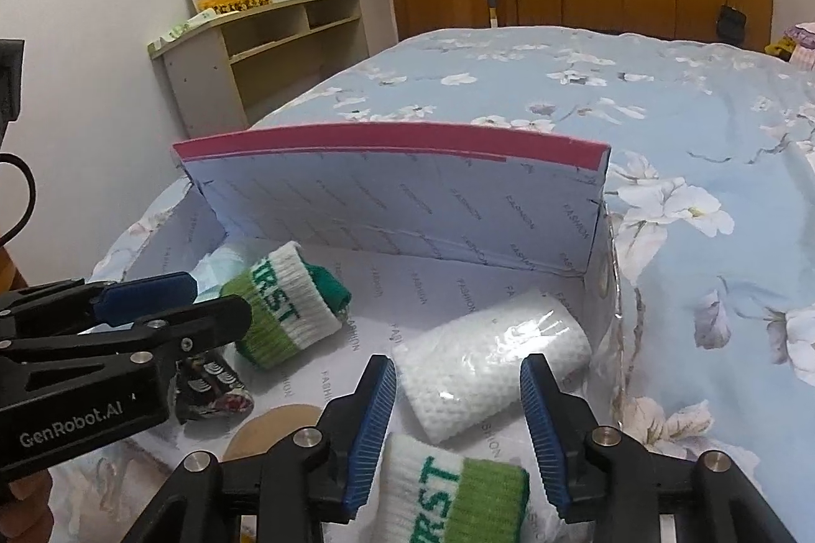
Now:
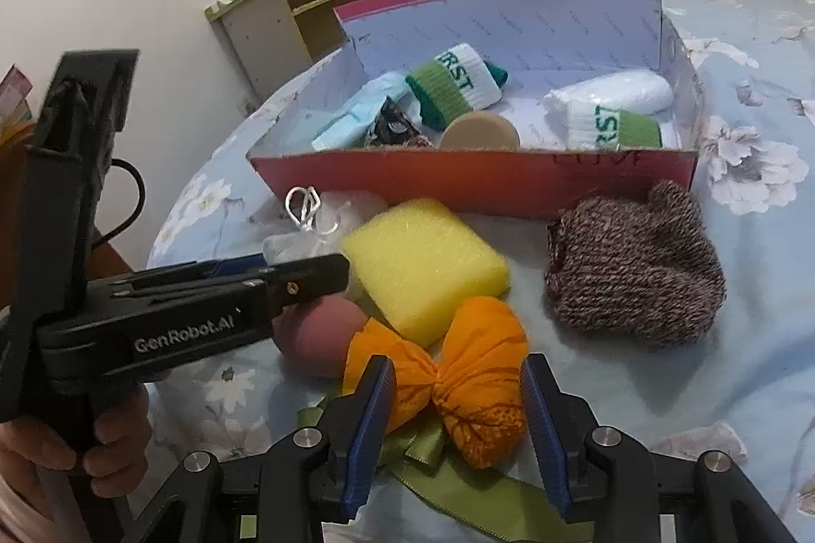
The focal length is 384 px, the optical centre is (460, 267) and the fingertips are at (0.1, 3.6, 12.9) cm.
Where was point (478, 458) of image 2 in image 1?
out of view
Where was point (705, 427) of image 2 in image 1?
out of view
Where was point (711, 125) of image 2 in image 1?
[637, 420]
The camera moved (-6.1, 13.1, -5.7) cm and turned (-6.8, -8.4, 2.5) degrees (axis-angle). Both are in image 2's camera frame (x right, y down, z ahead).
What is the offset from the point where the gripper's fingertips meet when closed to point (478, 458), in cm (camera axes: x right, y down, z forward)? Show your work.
Match in image 1: out of view, so can't triangulate
Estimated depth ≈ 11.7 cm
Right of the camera ≈ 0.6 cm
Down from the camera ≈ 6.4 cm
Offset = (right, down, depth) − fingertips = (0.6, 6.4, 11.7) − (0.1, 3.6, 12.9) = (0.5, 2.8, -1.2) cm
Would closing now pinch that exact spot? no
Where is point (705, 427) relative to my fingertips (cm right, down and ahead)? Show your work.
Match in image 1: out of view, so can't triangulate
Estimated depth ≈ 11.1 cm
Right of the camera ≈ 9.0 cm
Down from the camera ≈ 5.9 cm
Offset = (right, down, depth) − fingertips = (9.0, 5.9, 11.1) − (0.1, 3.6, 12.9) = (8.9, 2.3, -1.8) cm
Would closing now pinch that exact spot? no
